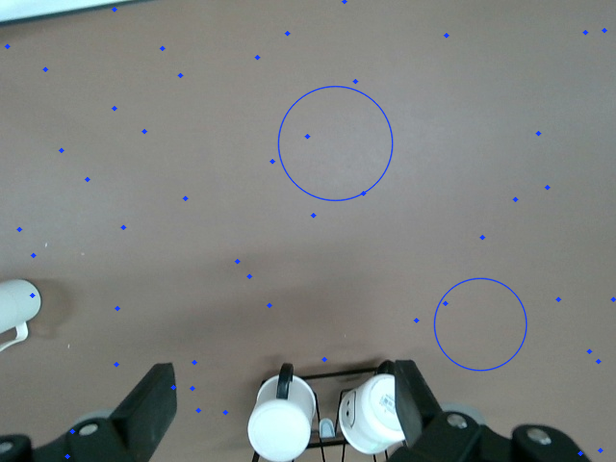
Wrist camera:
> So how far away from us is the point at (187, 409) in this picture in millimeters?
about 659 mm
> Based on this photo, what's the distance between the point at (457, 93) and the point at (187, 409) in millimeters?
about 707 mm
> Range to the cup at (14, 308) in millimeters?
about 591 mm
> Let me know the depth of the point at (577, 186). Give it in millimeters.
about 597 mm
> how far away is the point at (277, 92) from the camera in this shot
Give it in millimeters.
about 603 mm
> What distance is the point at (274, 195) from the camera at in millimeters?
about 619 mm
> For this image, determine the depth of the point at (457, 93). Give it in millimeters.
about 591 mm
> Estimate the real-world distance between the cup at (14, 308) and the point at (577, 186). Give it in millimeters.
about 926 mm
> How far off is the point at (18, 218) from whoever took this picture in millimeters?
about 640 mm
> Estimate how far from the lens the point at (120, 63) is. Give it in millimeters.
about 609 mm
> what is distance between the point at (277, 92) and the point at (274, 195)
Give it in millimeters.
about 167 mm
